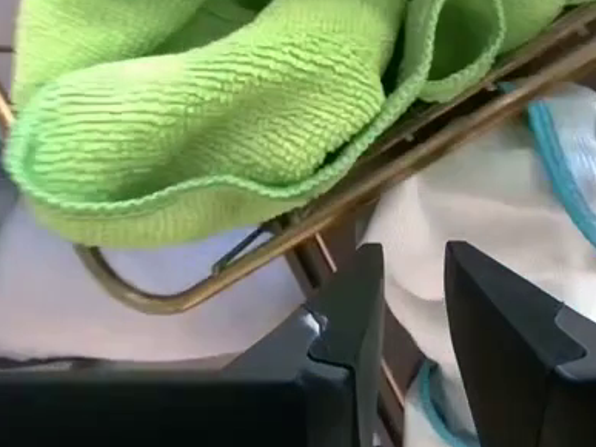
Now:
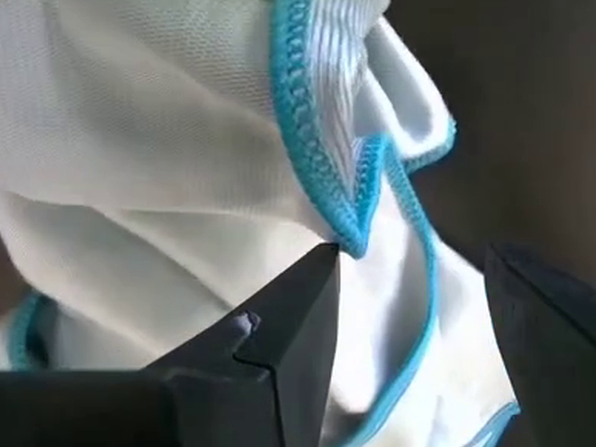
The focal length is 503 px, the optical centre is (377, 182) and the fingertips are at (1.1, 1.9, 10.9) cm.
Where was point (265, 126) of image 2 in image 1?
[551, 217]
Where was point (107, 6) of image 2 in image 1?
[450, 186]
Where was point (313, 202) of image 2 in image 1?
out of view
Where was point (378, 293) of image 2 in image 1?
out of view
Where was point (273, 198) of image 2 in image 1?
[567, 260]
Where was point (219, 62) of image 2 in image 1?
[518, 191]
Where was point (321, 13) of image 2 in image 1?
[569, 145]
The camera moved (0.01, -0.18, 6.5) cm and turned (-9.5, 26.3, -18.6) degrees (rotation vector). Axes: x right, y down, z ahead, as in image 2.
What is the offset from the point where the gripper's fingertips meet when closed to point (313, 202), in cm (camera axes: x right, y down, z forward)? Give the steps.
Match in image 1: out of view, so can't triangulate
Estimated depth ≈ 10.6 cm
Right of the camera = (x - centre x) × depth / focal length = (313 - 377) × 10.6 / 503 = -1.3 cm
Down from the camera = (y - centre y) × depth / focal length = (202 - 182) × 10.6 / 503 = 0.4 cm
Offset = (right, down, depth) - fingertips = (-1.3, 0.4, 10.6) - (1.1, 1.9, 10.9) = (-2.4, -1.5, -0.3) cm
If I closed now, would that point be between the fingertips? maybe
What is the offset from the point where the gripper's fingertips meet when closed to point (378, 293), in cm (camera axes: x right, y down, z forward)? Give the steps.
Match in image 1: out of view, so can't triangulate
Estimated depth ≈ 15.8 cm
Right of the camera = (x - centre x) × depth / focal length = (378 - 377) × 15.8 / 503 = 0.0 cm
Down from the camera = (y - centre y) × depth / focal length = (293 - 182) × 15.8 / 503 = 3.5 cm
Offset = (right, down, depth) - fingertips = (0.0, 3.5, 15.8) - (1.1, 1.9, 10.9) = (-1.1, 1.6, 4.9) cm
If I closed now, would that point be between the fingertips? no
